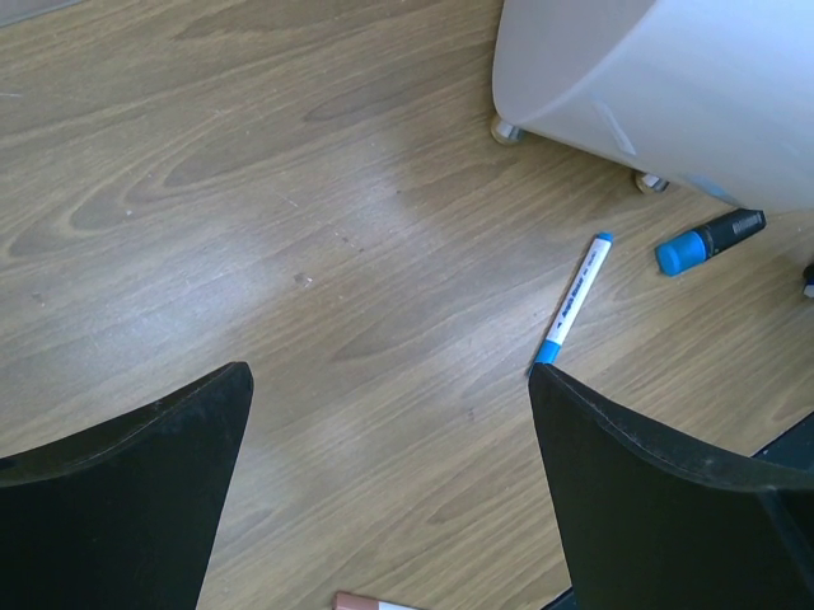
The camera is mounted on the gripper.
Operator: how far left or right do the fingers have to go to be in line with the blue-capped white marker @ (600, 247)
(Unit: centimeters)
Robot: 14.9 centimeters to the right, approximately.
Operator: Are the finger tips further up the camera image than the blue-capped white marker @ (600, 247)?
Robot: No.
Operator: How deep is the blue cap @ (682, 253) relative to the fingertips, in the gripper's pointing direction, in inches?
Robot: Around 7.8 inches forward.
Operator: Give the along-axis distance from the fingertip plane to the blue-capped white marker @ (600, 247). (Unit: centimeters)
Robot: 19.3 centimeters along the approach axis.
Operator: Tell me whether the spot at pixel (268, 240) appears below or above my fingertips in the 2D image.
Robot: In the 2D image, the spot at pixel (268, 240) is above the fingertips.
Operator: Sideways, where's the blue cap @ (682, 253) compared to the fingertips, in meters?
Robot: From here, 0.216 meters to the right.
